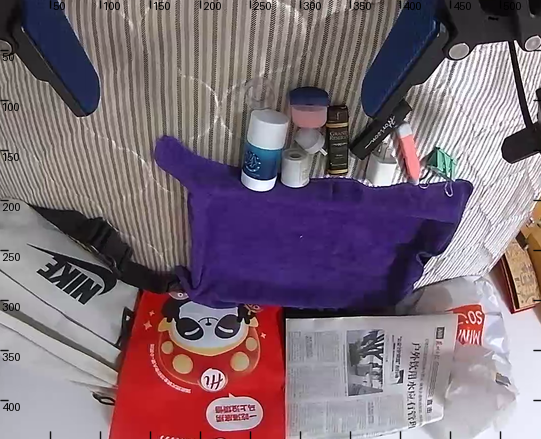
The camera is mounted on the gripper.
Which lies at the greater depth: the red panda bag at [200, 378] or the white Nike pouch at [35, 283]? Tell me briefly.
The red panda bag is further.
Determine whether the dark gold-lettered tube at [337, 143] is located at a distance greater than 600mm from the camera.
No.
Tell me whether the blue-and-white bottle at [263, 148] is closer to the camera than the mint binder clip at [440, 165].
Yes.
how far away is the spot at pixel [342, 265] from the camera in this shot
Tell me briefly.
448mm, roughly.
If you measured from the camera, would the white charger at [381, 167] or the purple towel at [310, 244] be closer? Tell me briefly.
Closer: the white charger
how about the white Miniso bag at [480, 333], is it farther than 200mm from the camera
Yes.
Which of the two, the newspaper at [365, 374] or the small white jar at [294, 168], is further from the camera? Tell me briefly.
The newspaper is the farther one.
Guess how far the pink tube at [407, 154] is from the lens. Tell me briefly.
Roughly 313mm.
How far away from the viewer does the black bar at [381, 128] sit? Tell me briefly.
291mm from the camera.
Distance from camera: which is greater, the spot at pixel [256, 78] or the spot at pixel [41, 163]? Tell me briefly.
The spot at pixel [41, 163] is the more distant one.
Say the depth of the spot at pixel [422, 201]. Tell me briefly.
Around 346mm.
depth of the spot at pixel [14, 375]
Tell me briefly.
Looks like 373mm.
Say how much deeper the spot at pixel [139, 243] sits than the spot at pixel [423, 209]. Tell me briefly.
Roughly 64mm farther from the camera.
